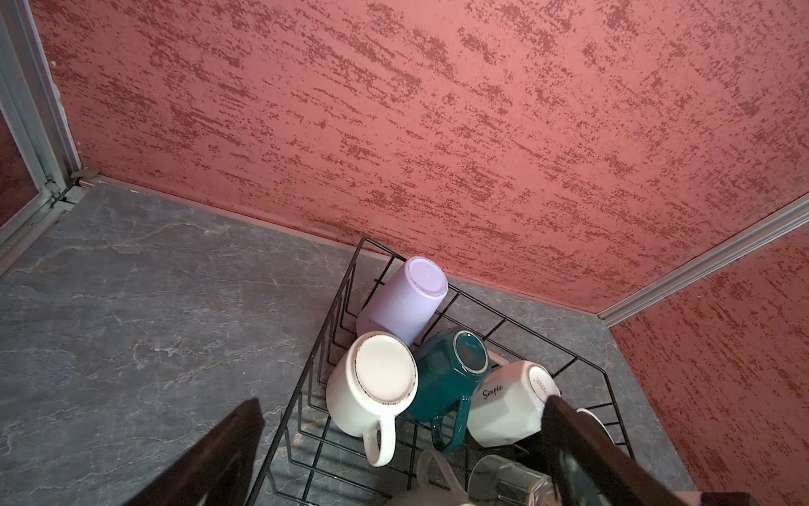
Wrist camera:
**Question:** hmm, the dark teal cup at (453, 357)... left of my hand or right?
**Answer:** right

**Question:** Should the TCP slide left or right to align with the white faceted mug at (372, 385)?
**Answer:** left

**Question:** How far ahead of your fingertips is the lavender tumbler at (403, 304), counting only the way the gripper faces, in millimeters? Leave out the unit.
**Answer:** 209

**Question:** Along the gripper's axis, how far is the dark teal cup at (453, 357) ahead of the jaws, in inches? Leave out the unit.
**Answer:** 6.5

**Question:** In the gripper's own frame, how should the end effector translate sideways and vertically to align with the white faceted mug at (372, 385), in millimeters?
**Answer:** 26 to the left, then 149 down

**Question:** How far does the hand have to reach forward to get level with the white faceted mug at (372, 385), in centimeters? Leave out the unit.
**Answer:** 13.5

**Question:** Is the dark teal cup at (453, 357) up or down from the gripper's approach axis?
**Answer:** down

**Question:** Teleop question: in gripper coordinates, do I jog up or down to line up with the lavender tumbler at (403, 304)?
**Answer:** down

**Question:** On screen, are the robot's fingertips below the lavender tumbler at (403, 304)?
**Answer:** yes

